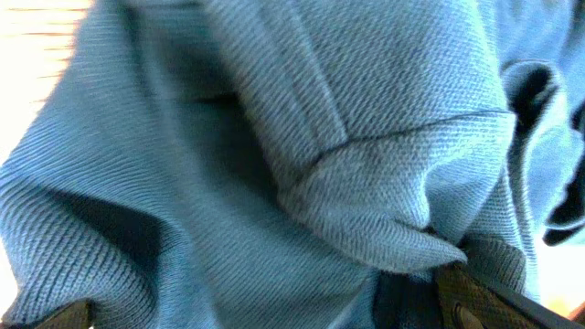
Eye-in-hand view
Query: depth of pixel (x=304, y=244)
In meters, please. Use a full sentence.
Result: From the viewpoint of this photo, pixel (x=304, y=244) is 0.092 meters away.
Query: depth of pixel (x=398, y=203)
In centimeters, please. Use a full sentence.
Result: The estimated depth of pixel (x=398, y=203) from the camera is 7.2 centimeters.
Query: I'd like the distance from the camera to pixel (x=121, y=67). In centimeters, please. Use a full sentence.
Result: Looking through the camera, pixel (x=121, y=67) is about 7.9 centimeters away.
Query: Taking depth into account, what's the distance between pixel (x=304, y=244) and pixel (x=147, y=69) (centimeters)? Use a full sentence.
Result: The Euclidean distance from pixel (x=304, y=244) to pixel (x=147, y=69) measures 6.8 centimeters.
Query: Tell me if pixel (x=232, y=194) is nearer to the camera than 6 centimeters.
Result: no
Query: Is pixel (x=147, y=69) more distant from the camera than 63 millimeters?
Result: yes
